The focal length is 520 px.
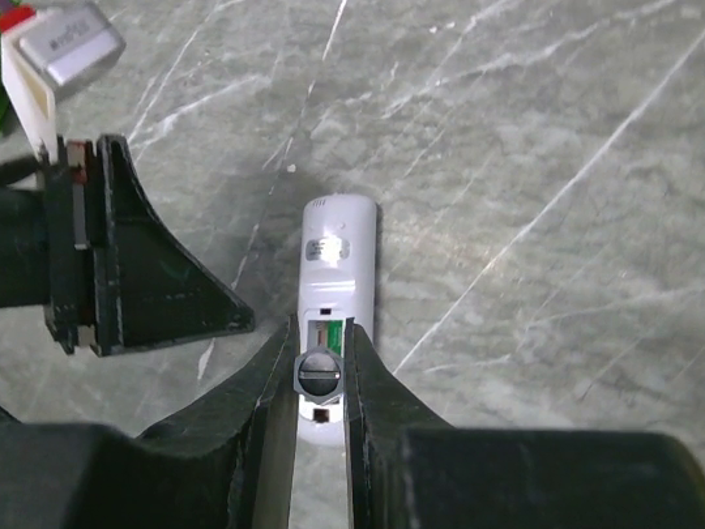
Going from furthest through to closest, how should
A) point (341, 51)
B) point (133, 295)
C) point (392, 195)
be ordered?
point (341, 51)
point (392, 195)
point (133, 295)

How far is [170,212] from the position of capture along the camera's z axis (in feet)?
1.22

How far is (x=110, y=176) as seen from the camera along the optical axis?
22.5cm

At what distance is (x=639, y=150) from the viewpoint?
25.7 centimetres

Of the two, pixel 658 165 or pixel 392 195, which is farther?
pixel 392 195

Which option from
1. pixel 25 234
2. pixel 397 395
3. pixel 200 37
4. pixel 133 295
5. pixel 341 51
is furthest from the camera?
pixel 200 37

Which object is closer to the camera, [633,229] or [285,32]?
[633,229]

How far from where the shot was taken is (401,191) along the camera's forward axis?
11.93 inches

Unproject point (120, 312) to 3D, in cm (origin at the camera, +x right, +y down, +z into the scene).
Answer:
(-10.5, 2.2, 22.9)

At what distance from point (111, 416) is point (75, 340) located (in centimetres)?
17.1

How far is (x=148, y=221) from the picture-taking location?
0.24 m

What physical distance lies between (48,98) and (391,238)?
0.18 m

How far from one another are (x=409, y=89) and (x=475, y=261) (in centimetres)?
11.4

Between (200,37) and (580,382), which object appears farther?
(200,37)

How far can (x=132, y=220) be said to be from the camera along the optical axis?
23.9 centimetres

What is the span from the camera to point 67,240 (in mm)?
218

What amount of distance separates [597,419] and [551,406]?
0.02 m

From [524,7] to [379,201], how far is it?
0.14 meters

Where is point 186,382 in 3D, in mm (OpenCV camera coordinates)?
(-112, 79, 340)

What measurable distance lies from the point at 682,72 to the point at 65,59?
289mm

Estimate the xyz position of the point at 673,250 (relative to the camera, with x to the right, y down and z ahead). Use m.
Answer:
(0.151, -0.007, 0.244)

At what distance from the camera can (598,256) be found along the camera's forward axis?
0.840ft

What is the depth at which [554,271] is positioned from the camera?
26.3cm
